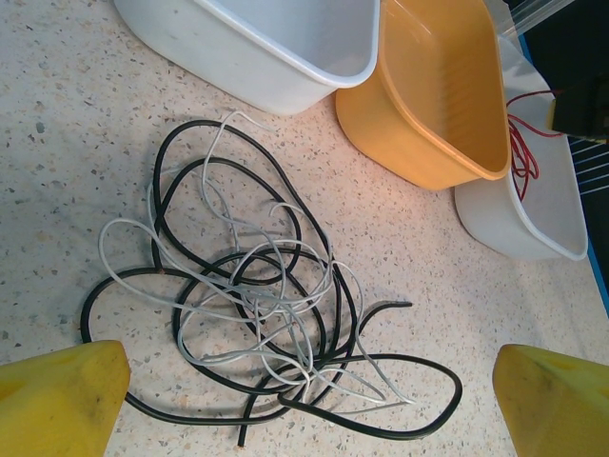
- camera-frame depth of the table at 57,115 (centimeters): 18
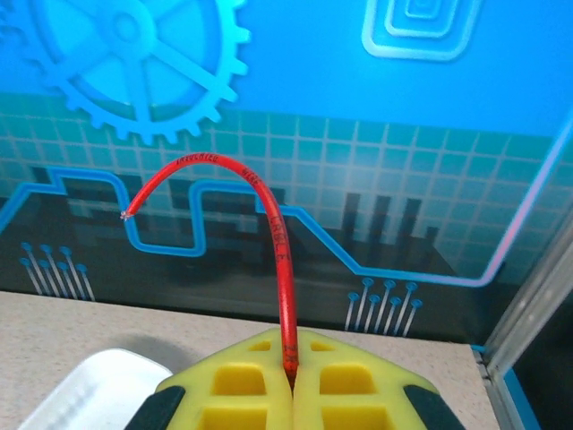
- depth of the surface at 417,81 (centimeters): 40
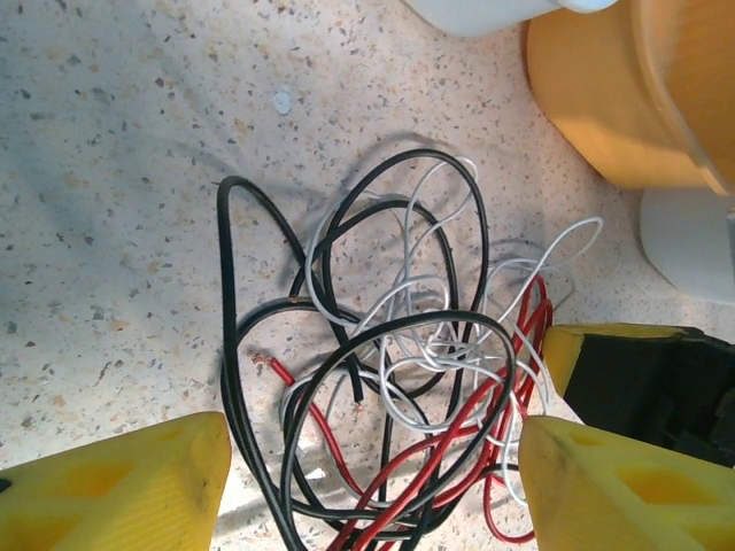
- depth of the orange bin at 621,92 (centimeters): 20
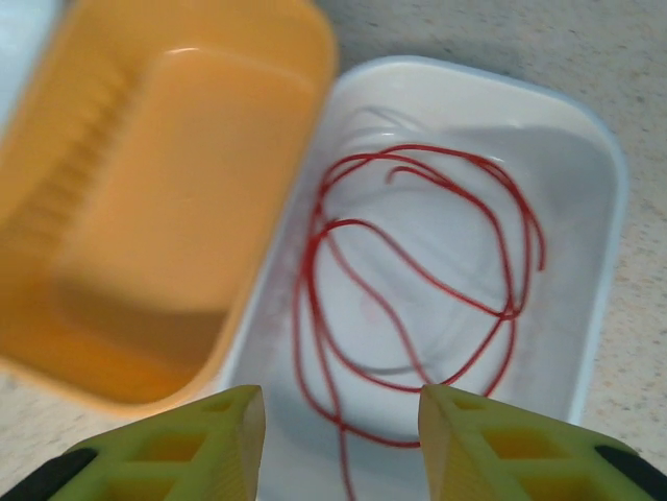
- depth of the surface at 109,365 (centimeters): 24
